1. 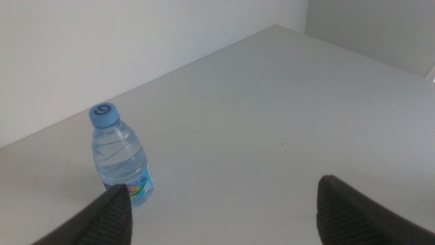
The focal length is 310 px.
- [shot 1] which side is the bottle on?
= left
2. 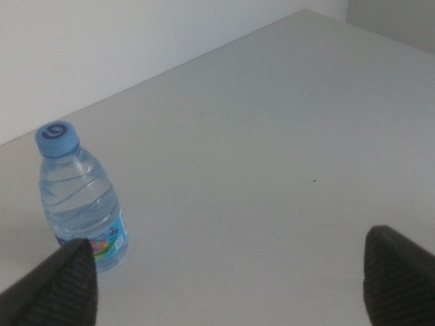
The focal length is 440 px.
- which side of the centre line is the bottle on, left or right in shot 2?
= left
